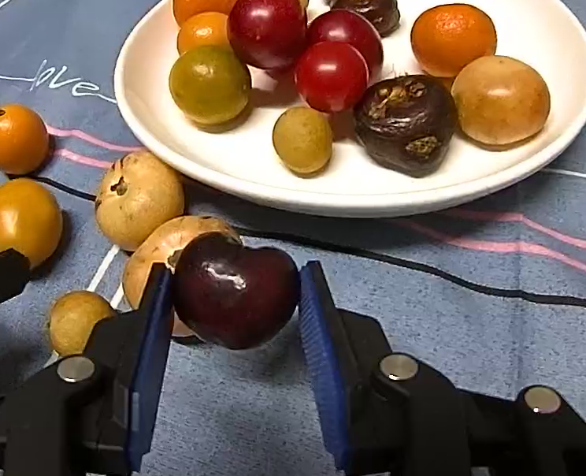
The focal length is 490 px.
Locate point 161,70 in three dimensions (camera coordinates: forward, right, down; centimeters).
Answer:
(25.2, -7.3, -9.3)

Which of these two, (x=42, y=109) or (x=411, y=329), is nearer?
(x=411, y=329)

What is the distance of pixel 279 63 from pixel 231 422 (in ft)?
0.498

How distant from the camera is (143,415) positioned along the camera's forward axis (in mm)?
79

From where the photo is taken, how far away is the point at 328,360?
0.293 ft

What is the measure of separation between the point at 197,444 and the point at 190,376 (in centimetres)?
2.6

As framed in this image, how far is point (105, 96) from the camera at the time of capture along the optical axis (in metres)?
0.270

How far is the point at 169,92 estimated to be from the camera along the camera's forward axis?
242mm

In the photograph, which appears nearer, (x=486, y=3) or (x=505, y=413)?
(x=505, y=413)

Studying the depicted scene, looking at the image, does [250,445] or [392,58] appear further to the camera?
[392,58]

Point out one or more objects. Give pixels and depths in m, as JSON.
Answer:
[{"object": "plate", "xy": [573, 81], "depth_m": 0.198}]

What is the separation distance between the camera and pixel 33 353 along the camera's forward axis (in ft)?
0.571

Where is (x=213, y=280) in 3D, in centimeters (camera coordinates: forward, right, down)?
(11.3, -1.8, 1.0)

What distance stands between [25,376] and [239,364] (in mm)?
86

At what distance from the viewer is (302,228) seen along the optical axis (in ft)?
0.658

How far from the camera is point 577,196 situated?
0.188m

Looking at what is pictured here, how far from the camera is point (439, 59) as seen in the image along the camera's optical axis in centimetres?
21.6
